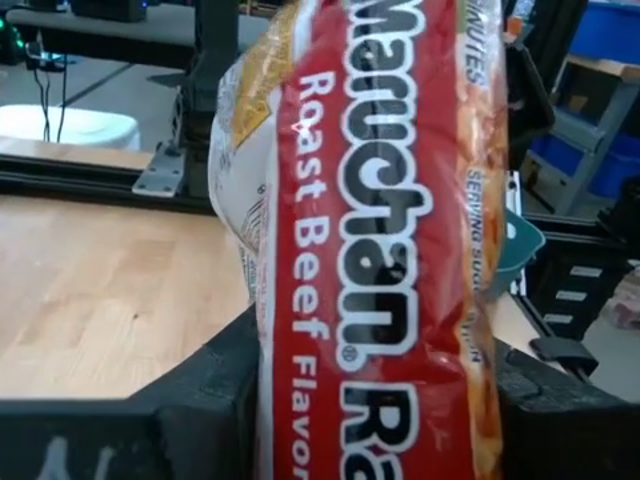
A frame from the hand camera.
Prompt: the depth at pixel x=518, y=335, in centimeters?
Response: 42.8 cm.

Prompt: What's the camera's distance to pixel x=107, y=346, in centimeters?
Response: 32.8 cm.

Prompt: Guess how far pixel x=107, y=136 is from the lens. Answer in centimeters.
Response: 126.8 cm.

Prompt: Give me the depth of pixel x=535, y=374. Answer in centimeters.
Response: 6.6 cm.

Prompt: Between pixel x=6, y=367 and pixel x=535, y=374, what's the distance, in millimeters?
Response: 351 mm.

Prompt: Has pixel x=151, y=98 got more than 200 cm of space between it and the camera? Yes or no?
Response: Yes.

